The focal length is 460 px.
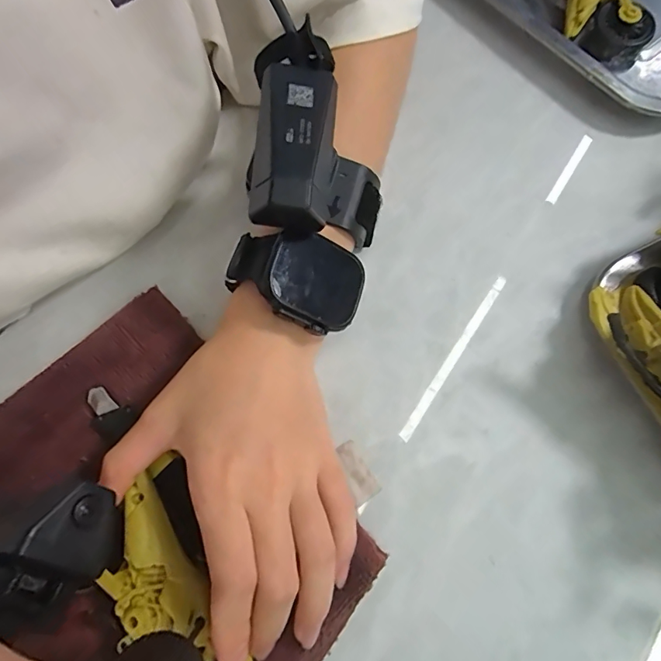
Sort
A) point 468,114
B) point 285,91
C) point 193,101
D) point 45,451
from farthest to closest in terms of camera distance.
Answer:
point 468,114, point 45,451, point 193,101, point 285,91

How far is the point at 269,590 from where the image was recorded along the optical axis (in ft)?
0.632

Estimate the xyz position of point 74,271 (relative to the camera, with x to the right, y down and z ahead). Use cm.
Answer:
(-13.7, -3.3, 25.5)

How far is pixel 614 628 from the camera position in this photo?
214 mm

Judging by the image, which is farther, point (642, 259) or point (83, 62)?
point (642, 259)

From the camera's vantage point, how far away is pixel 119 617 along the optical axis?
0.709 feet

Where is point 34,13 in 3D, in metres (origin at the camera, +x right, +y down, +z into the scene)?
(-0.112, -0.120, 0.172)

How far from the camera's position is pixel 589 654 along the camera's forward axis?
212 millimetres

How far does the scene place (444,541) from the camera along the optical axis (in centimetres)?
23.2

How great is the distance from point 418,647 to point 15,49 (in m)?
0.305

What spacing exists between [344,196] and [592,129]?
18.0 centimetres

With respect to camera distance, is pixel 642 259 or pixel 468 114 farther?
pixel 468 114

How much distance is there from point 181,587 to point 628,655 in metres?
0.203

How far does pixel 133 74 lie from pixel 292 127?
86 mm

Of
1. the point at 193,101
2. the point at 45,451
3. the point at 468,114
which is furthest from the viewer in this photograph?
the point at 468,114

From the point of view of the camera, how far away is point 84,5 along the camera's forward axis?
0.182 meters

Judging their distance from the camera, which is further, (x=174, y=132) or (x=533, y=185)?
(x=533, y=185)

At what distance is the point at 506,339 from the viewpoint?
0.253 meters

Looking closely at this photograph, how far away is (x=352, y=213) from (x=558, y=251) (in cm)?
12.9

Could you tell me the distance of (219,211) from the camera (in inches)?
11.17

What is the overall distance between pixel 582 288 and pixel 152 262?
25.0cm

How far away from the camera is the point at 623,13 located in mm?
272

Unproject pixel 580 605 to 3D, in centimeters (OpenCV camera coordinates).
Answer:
(11.7, 12.8, 21.8)
